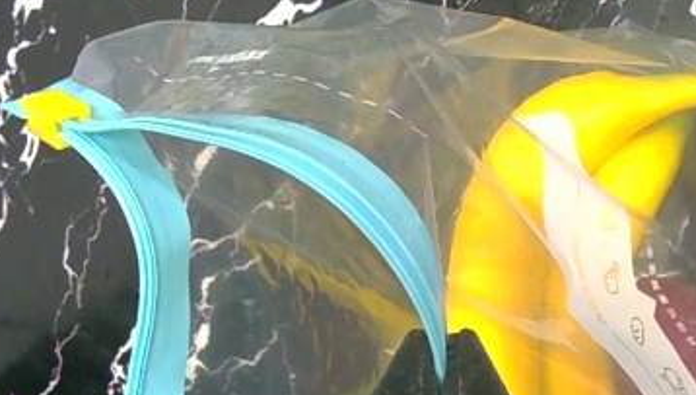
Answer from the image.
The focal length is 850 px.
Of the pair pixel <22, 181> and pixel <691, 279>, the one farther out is pixel <22, 181>.
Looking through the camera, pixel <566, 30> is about 35 centimeters away.
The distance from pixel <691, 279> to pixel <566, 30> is 12 centimeters.
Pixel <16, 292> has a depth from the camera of 47 centimeters.
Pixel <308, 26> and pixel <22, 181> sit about 18 centimeters from each other.
